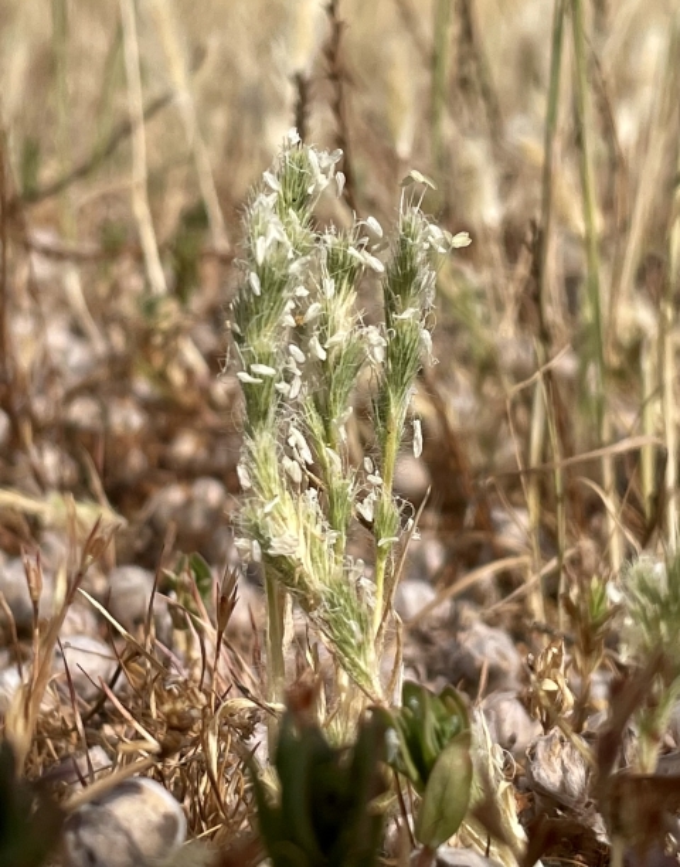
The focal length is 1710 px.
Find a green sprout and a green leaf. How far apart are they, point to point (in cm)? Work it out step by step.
Green sprout: at (434, 758), depth ≈ 14.1 cm
Green leaf: at (446, 794), depth ≈ 13.9 cm
Difference across the image ≈ 0.3 cm
Depth difference = 14.1 − 13.9 = 0.2 cm
Straight-line distance = √(difference across the image² + depth difference²) = √(0.3² + 0.2²) = 0.4 cm
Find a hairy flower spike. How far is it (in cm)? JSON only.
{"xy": [316, 398], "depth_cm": 15.5}
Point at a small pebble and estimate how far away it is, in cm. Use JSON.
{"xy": [510, 723], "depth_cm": 17.9}
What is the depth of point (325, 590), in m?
0.150
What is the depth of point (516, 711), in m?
0.179
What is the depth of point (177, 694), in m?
0.176
